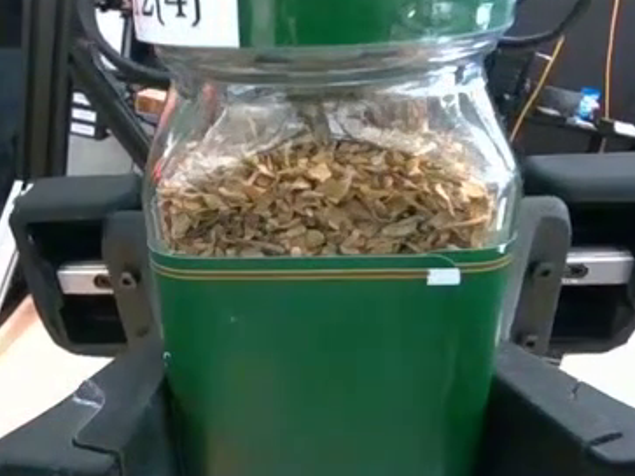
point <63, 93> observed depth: 47.1 cm
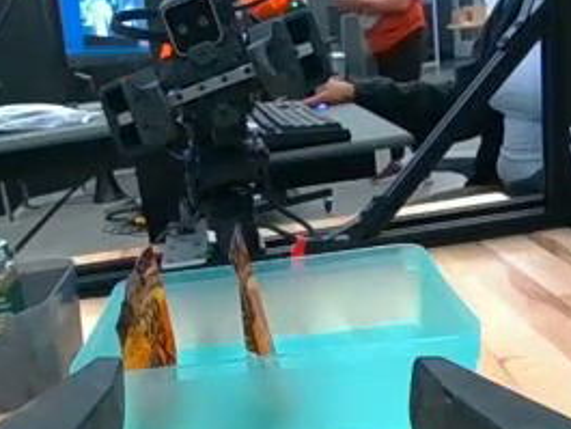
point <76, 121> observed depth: 115.1 cm
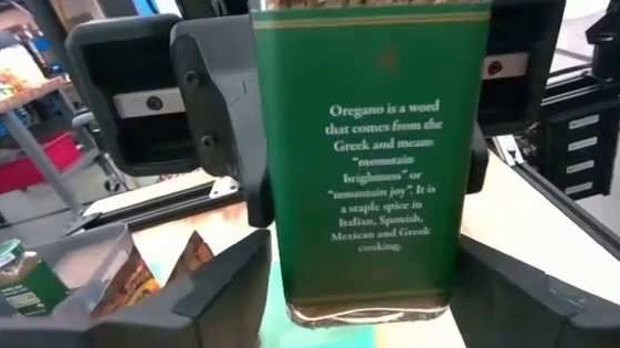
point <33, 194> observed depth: 366.5 cm
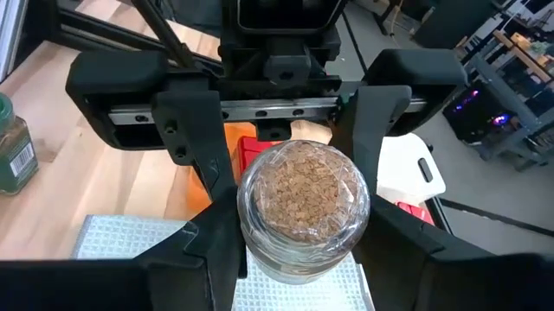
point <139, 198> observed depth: 34.4 cm
